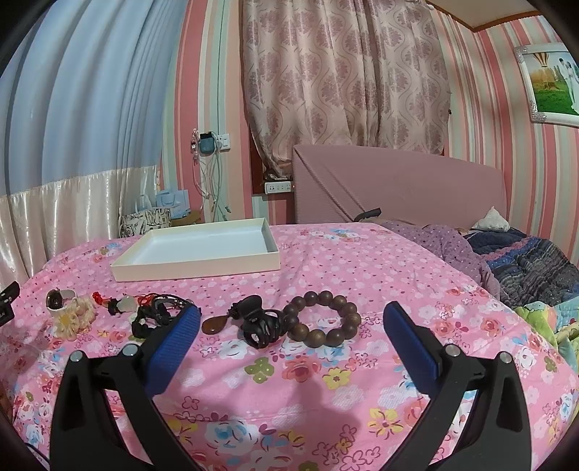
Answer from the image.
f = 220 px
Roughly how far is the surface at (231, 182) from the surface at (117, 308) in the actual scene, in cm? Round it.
102 centimetres or so.
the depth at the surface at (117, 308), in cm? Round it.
The surface at (117, 308) sits about 24 centimetres away.
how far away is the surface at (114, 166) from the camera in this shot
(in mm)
Roughly 607 millimetres.
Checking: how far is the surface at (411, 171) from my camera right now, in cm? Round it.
118 centimetres from the camera.
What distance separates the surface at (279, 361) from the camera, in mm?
It's 190 millimetres away.
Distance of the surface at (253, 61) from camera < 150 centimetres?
yes
